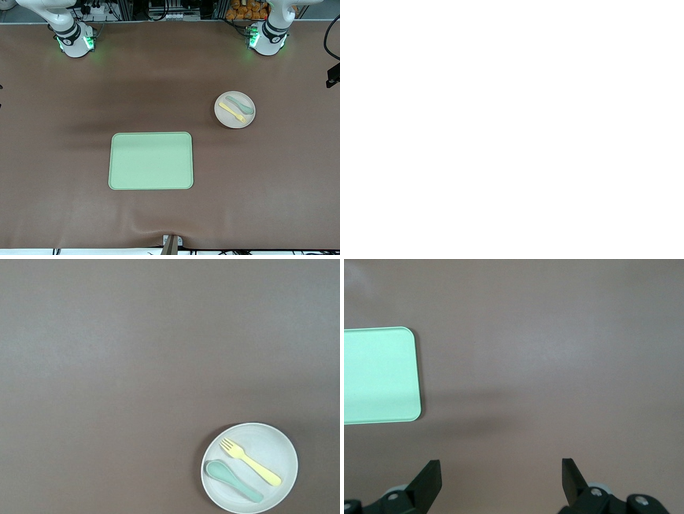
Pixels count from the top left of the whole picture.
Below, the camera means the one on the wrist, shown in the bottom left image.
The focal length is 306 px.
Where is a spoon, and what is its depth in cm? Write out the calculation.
Position in the image: (234, 479)
Edge pixels: (206, 463), (262, 497)
Apparent size = sqrt((262 - 206)^2 + (497 - 463)^2) = 66 px
True size ≈ 14.5 cm
Depth = focal length * true size / apparent size = 306 * 14.5 / 66 = 67.2 cm
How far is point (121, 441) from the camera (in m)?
0.638
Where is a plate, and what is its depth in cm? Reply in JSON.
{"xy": [250, 468], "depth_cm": 64.6}
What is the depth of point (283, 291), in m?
0.573
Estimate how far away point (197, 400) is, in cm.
61.9
